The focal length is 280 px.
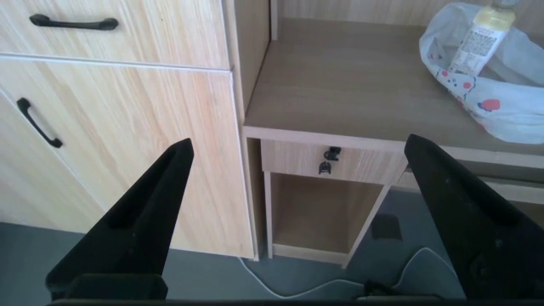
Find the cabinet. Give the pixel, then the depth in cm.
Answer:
(127, 110), 49.5 cm

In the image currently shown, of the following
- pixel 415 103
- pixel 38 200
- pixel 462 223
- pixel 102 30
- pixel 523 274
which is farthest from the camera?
pixel 38 200

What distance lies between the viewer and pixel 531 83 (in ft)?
1.654

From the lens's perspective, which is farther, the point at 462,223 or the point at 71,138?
the point at 71,138

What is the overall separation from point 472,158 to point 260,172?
425 millimetres

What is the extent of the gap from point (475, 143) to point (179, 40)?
501 millimetres

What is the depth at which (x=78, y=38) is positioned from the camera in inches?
15.79

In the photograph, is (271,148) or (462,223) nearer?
(462,223)

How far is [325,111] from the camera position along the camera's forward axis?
0.520 metres

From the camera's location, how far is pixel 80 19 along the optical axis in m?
0.379

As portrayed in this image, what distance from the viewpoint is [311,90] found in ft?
1.831

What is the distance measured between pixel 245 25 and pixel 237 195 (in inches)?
14.74

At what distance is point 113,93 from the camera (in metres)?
0.468

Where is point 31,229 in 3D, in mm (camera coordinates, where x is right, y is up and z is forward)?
(-909, -254, 1045)

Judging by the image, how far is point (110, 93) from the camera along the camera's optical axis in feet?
1.543

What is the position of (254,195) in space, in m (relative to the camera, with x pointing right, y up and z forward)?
(-0.044, -0.086, 0.684)

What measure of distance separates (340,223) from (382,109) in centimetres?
55.1

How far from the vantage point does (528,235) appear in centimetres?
7.4
